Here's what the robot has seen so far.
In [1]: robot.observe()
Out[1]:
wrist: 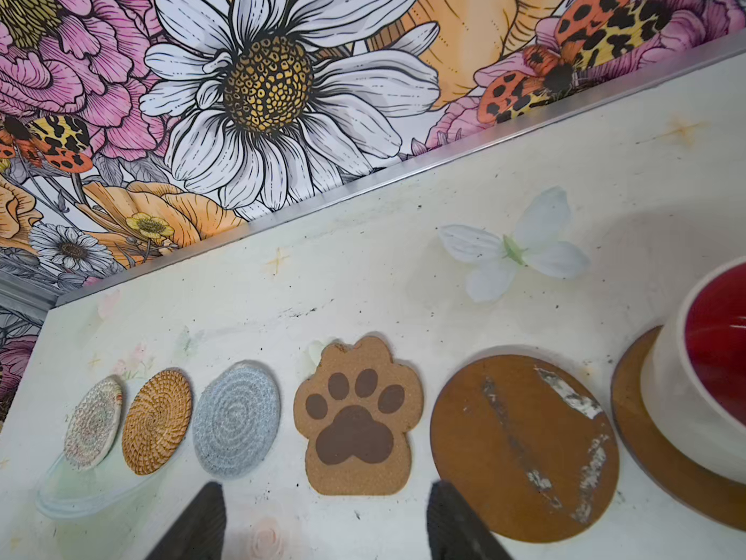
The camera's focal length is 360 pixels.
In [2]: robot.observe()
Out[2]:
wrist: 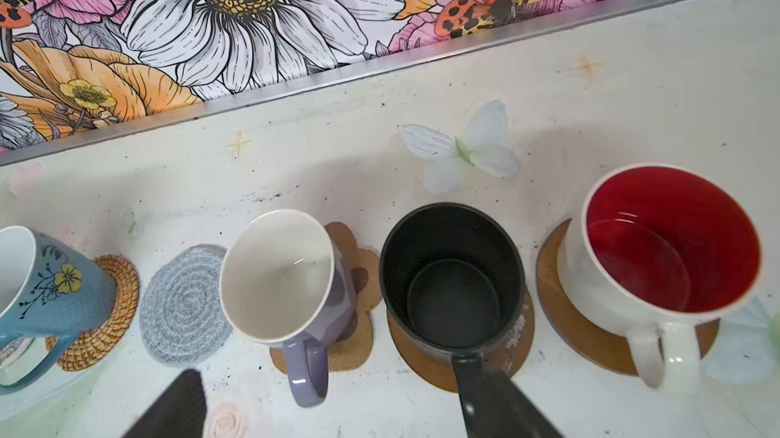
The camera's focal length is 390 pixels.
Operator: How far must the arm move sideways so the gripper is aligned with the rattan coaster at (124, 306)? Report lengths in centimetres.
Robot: The side offset from the fingertips to the rattan coaster at (124, 306) works out to 21.6cm left.
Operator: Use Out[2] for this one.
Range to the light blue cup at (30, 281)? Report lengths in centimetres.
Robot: The light blue cup at (30, 281) has a depth from the camera of 30.9cm.
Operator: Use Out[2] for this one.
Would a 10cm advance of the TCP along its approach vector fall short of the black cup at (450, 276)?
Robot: yes
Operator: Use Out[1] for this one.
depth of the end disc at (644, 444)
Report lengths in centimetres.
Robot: The distance between the lens and the end disc at (644, 444) is 20.8cm.
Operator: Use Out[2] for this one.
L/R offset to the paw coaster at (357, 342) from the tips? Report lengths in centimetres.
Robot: The sideways correction needed to align the end effector with the paw coaster at (357, 342) is 1.8cm right.
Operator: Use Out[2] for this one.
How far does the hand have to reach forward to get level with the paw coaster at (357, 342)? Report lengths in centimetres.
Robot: The approach depth from the fingertips to the paw coaster at (357, 342) is about 16.3cm.
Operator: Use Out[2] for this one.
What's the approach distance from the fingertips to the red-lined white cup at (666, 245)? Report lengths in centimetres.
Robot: Moving straight along its axis, the tool tip reaches the level of the red-lined white cup at (666, 245) after 15.8cm.
